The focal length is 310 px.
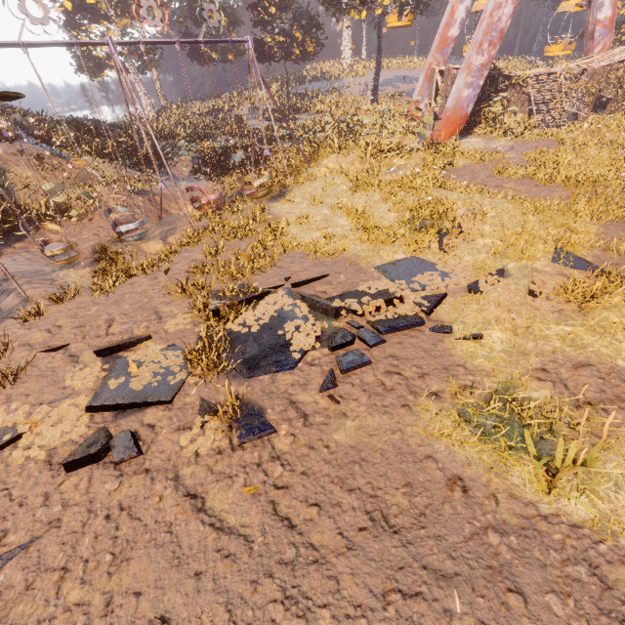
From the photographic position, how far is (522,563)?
3.49m

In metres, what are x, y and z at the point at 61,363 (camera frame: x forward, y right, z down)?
(7.12, -5.73, 1.17)

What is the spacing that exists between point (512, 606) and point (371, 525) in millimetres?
1549

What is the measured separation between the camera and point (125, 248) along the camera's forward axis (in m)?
12.5

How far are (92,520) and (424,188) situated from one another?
1333cm

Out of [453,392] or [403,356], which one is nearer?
[453,392]

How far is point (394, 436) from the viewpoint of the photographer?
5004 millimetres

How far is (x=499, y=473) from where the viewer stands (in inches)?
174

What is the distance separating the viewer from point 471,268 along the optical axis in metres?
8.62

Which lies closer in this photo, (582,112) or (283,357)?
(283,357)

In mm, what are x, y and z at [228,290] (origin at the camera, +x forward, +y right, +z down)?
(8781, -2374, -617)

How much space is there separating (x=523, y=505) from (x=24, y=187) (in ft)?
69.5

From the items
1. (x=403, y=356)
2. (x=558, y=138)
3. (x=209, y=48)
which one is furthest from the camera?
(x=209, y=48)

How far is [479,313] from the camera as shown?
677cm

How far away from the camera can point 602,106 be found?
2423 cm

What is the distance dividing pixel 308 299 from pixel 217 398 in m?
3.40

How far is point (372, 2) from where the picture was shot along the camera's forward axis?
26109 millimetres

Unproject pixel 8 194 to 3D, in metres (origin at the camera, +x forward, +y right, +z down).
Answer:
(13.93, -13.56, -5.25)

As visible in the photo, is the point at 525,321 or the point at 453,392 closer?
the point at 453,392

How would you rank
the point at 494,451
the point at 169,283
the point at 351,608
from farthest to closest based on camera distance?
the point at 169,283 > the point at 494,451 > the point at 351,608

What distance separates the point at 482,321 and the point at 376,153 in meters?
13.9

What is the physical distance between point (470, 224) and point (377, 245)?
304cm

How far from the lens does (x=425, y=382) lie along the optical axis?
5.78 metres
